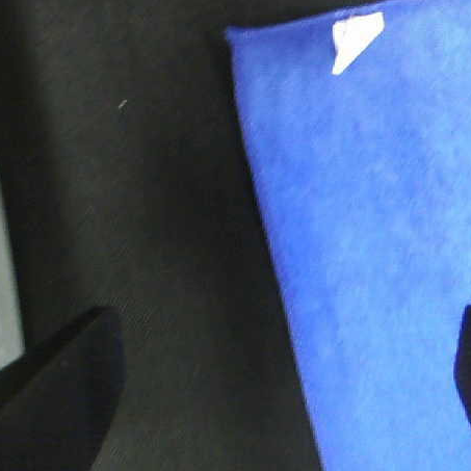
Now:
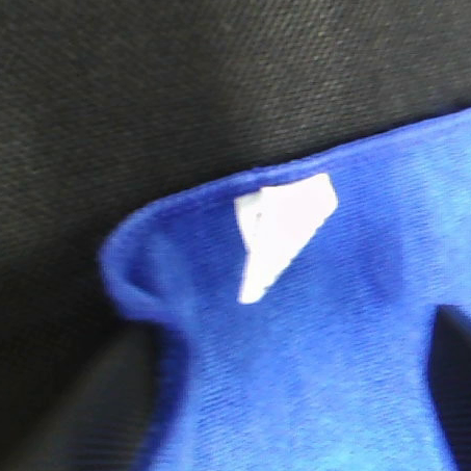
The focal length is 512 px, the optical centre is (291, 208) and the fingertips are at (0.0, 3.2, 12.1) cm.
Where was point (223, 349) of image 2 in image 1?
[320, 99]
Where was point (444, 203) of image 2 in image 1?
[448, 36]
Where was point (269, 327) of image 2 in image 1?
[345, 93]
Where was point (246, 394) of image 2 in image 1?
[331, 124]
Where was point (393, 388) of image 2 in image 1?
[411, 136]
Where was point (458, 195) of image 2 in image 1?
[457, 32]
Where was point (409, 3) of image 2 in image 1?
out of view
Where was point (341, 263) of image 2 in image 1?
[385, 63]
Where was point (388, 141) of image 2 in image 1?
out of view
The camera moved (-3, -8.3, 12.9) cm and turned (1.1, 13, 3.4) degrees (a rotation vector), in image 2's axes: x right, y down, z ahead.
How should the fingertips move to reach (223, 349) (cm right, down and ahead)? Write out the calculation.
Same point in image 1: (320, 99)
Lens distortion: small
Corrected for the turn = (320, 99) rotated by (-1.1, -13, -3.4) degrees = (197, 110)
Shift in y = 110 - 349 = -239 px
Pixels from centre = 110 - 208 = -98 px
Depth = (focal length * move down - pixels from centre * move ahead) / shift = (512 * (-8.3) - (-98) * 12.9) / (-239) = (-4249.6 - (-1264.2)) / (-239) = -2985.4 / (-239) = 12.5 cm
Right of the camera = (x - centre x) * depth / focal length = (223 - 291) * 12.5 / 512 = -1.7 cm
Down from the camera = (y - centre y) * depth / focal length = (349 - 208) * 12.5 / 512 = 3.4 cm
Offset = (right, down, depth) - fingertips = (-1.7, 3.4, 12.5) - (0.0, 3.2, 12.1) = (-1.7, 0.2, 0.4) cm
Between the fingers? yes
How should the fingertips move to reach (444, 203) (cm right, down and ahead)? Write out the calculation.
Same point in image 1: (448, 36)
Lens distortion: small
Corrected for the turn = (448, 36) rotated by (-1.1, -13, -3.4) degrees = (317, 48)
Shift in y = 48 - 203 = -155 px
Pixels from centre = 48 - 208 = -160 px
Depth = (focal length * move down - pixels from centre * move ahead) / shift = (512 * (-8.3) - (-160) * 12.9) / (-155) = (-4249.6 - (-2064)) / (-155) = -2185.6 / (-155) = 14.1 cm
Right of the camera = (x - centre x) * depth / focal length = (444 - 291) * 14.1 / 512 = 4.2 cm
Down from the camera = (y - centre y) * depth / focal length = (203 - 208) * 14.1 / 512 = -0.1 cm
Offset = (right, down, depth) - fingertips = (4.2, -0.1, 14.1) - (0.0, 3.2, 12.1) = (4.2, -3.3, 2.0) cm
Between the fingers? no
